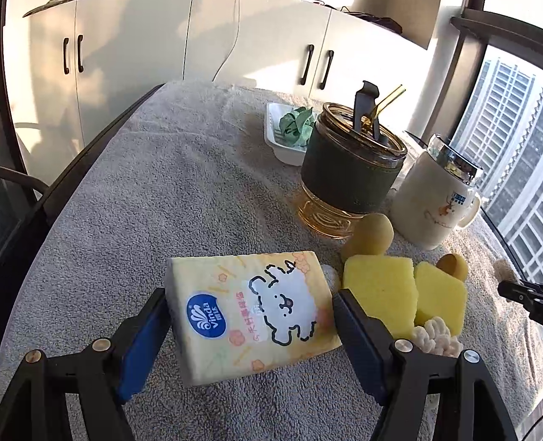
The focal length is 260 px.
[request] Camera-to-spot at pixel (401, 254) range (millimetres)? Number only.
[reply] 258
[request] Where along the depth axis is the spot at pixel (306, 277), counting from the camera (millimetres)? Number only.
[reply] 121
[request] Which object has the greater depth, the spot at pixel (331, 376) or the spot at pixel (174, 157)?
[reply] spot at pixel (174, 157)
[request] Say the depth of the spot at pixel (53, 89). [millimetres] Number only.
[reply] 559
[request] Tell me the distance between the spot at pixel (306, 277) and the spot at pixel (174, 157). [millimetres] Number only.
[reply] 244
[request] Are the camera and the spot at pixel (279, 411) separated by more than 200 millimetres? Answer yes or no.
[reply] no
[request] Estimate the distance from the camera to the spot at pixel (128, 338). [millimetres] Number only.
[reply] 70
